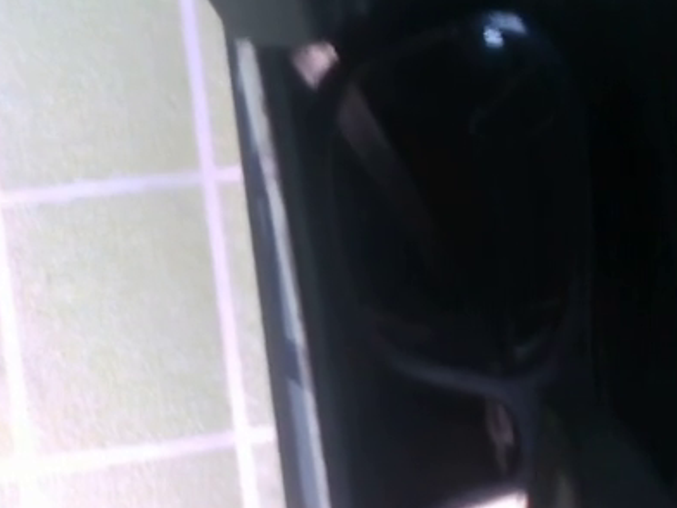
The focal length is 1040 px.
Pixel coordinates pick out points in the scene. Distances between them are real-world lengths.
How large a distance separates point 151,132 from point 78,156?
0.045ft

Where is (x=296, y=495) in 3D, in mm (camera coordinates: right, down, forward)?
(-7, 43, 185)

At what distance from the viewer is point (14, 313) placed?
7.19 inches

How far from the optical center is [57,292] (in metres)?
0.184

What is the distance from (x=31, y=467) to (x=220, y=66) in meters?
0.080

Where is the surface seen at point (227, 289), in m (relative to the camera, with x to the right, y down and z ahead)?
(-0.020, 0.006, 0.189)

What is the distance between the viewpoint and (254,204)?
0.616 feet

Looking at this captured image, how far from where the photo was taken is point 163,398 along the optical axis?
0.612 feet

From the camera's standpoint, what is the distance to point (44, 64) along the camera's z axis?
0.185 meters

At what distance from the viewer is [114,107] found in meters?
0.187

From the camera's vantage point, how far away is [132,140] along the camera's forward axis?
18.7 centimetres

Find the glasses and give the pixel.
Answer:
(449, 190)

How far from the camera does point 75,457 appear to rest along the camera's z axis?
18.4cm

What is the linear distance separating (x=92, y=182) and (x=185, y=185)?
17 millimetres

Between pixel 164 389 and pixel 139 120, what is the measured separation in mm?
49
